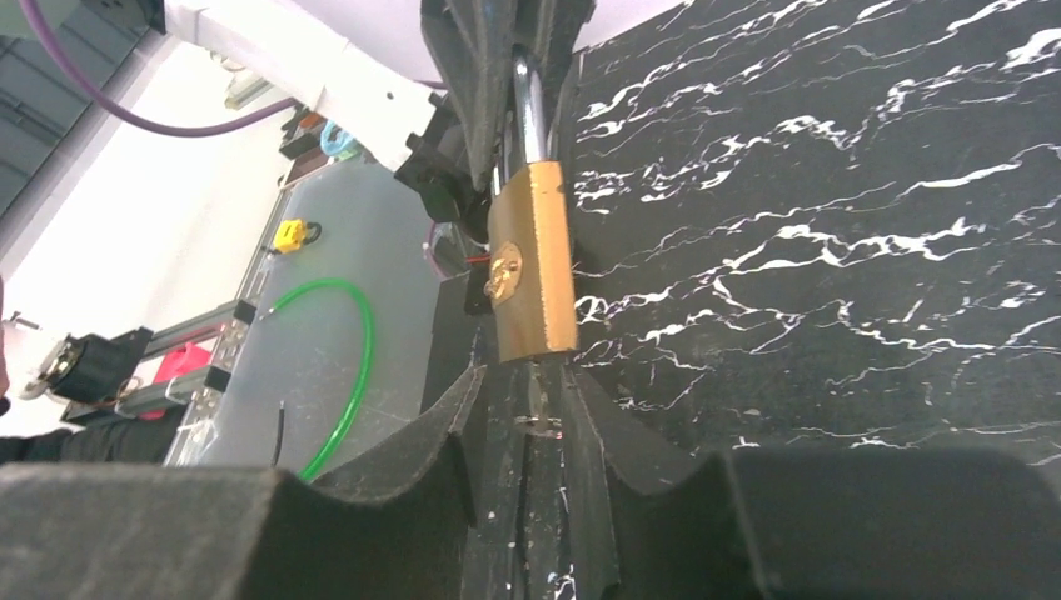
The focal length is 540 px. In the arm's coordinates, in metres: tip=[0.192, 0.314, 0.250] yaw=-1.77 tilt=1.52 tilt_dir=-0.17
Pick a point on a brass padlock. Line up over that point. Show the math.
Brass padlock: at (528, 290)
Going straight down, the gripper lands at: (524, 374)
Offset right in the picture ≈ 0.012 m
Offset up in the picture ≈ 0.013 m
Picture right, in the arm's axes = (cos(yaw), sin(yaw)) = (cos(-1.77), sin(-1.77)) = (-0.198, -0.980)
Picture up, in the arm's axes = (-sin(yaw), cos(yaw)) = (0.980, -0.198)
Move = offset right × picture right + offset up × picture up = 0.012 × (-0.198, -0.980) + 0.013 × (0.980, -0.198) = (0.010, -0.014) m
New position = tip + move = (0.192, 0.314) + (0.010, -0.014) = (0.202, 0.300) m
Length of the move = √(0.010² + (-0.014)²) = 0.017 m
Lined up to begin with (within 0.02 m)? 0.017 < 0.02, so yes
